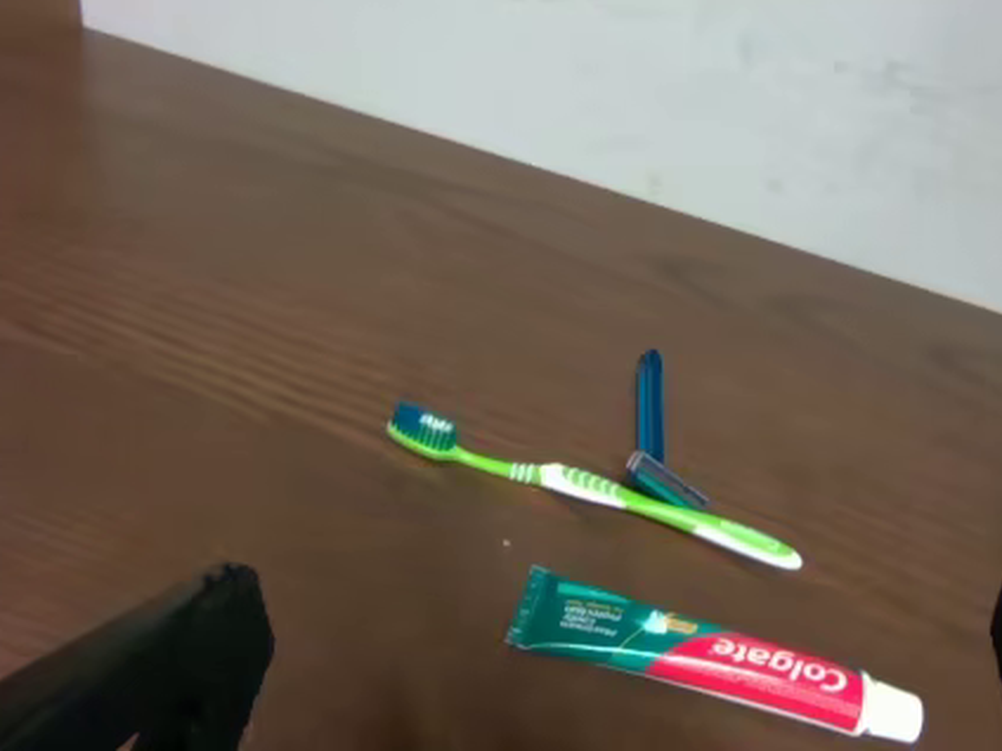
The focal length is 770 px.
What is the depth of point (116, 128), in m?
0.50
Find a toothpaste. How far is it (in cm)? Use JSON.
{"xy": [577, 622], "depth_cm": 26.8}
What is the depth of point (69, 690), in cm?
6.4
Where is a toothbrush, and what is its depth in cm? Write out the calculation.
Pixel: (421, 430)
Edge pixels: (393, 421), (797, 568)
Apparent size = sqrt((797 - 393)^2 + (568 - 421)^2) = 430 px
Actual size ≈ 18.3 cm
Distance from the camera = focal length * actual size / apparent size = 770 * 18.3 / 430 = 32.8 cm
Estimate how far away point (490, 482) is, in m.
0.33
